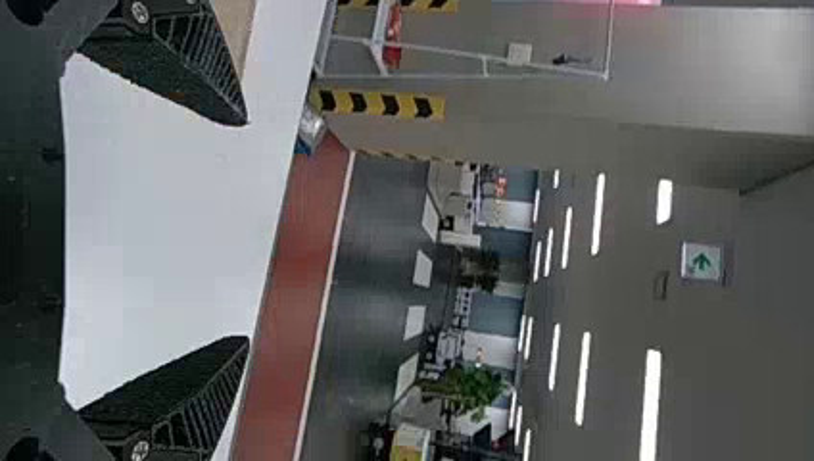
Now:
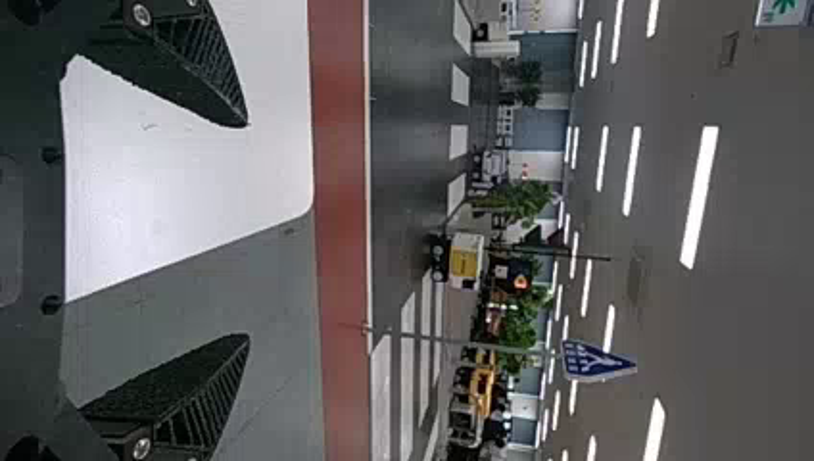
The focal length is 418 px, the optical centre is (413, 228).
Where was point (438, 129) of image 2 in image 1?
[396, 310]
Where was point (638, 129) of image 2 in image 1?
[588, 335]
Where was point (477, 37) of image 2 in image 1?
[443, 226]
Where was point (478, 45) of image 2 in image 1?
[444, 233]
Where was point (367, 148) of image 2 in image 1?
[319, 331]
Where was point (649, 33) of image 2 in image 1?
[593, 251]
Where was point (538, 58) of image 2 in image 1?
[497, 249]
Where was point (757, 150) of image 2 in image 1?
[699, 387]
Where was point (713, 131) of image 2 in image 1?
[656, 356]
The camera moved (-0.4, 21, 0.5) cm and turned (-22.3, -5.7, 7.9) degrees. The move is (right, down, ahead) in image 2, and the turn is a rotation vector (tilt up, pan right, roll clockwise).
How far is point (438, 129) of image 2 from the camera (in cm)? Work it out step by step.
Match in image 1: (396, 310)
Lens distortion: small
Without the rotation = (396, 310) rotated by (22.3, 5.7, -7.9) degrees = (438, 144)
Shift in y = 144 - 129 = 15 px
Pixels from centre = 144 - 228 = -84 px
Depth = (focal length * move down - pixels from centre * move ahead) / shift = (418 * 21 - (-84) * 0.5) / 15 = (8778 - (-42)) / 15 = 8820 / 15 = 588.0 cm
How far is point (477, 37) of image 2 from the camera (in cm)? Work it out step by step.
Match in image 1: (443, 226)
Lens distortion: small
Without the rotation = (443, 226) rotated by (22.3, 5.7, -7.9) degrees = (477, 46)
Shift in y = 46 - 37 = 9 px, too small to triangulate
Estimated depth ≈ 868.0 cm
